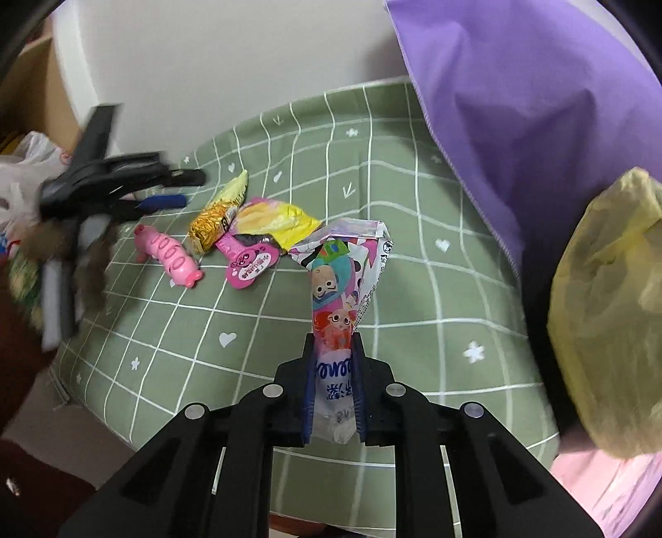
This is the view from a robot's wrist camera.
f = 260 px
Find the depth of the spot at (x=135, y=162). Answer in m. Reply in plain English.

Seen from the camera, the spot at (x=135, y=162) lies at a depth of 0.150m.

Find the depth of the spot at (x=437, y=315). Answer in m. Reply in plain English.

Seen from the camera, the spot at (x=437, y=315) lies at a depth of 0.167m.

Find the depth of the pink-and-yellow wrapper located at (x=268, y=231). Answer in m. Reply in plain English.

Seen from the camera, the pink-and-yellow wrapper located at (x=268, y=231) lies at a depth of 0.239m.

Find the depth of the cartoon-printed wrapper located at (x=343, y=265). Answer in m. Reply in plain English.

Seen from the camera, the cartoon-printed wrapper located at (x=343, y=265) lies at a depth of 0.109m.

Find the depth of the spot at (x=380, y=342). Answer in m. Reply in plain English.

Seen from the camera, the spot at (x=380, y=342) lies at a depth of 0.176m.

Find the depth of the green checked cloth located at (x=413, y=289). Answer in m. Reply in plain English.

Seen from the camera, the green checked cloth located at (x=413, y=289) lies at a depth of 0.180m.

